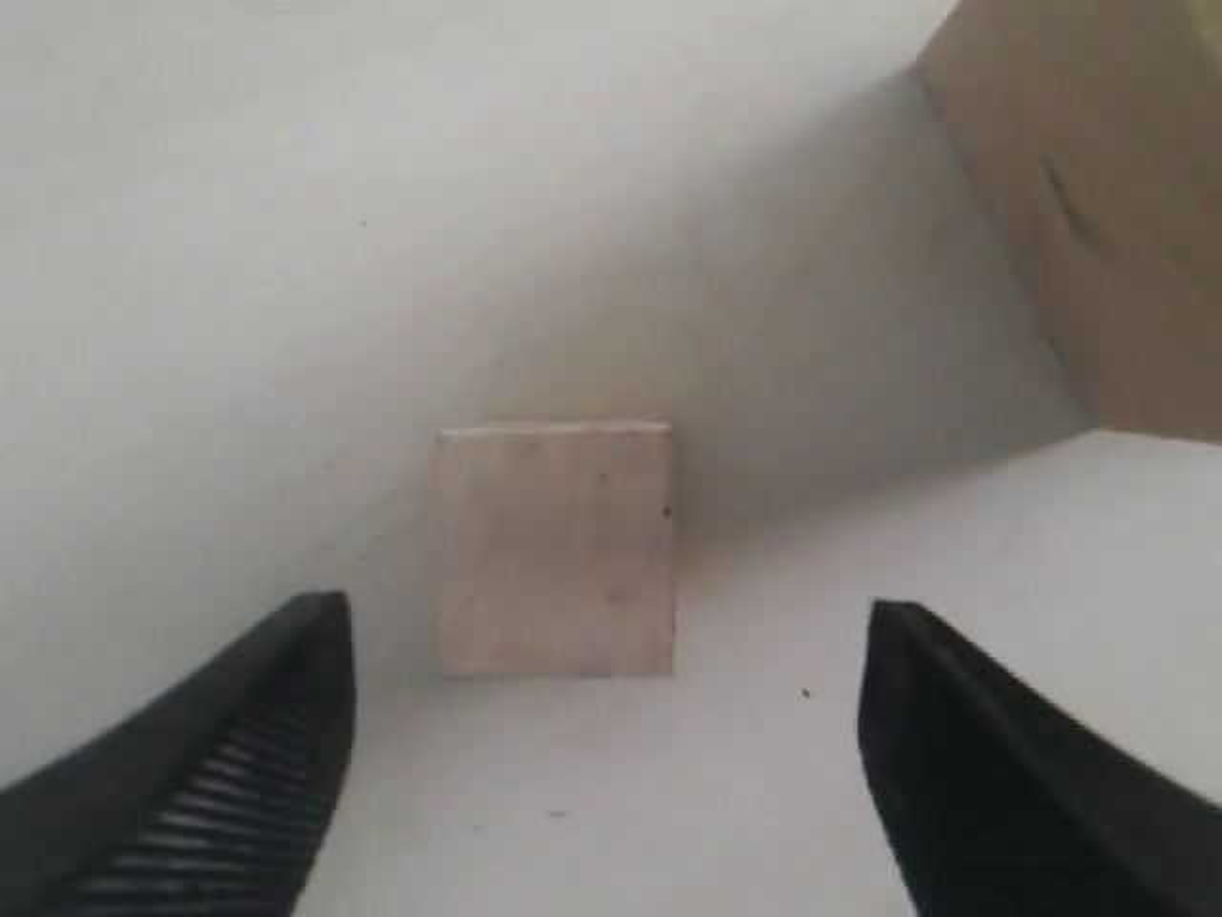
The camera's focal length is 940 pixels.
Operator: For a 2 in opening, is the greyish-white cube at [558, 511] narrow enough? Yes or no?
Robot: Yes.
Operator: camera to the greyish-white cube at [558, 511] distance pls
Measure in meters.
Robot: Somewhere near 0.15 m.
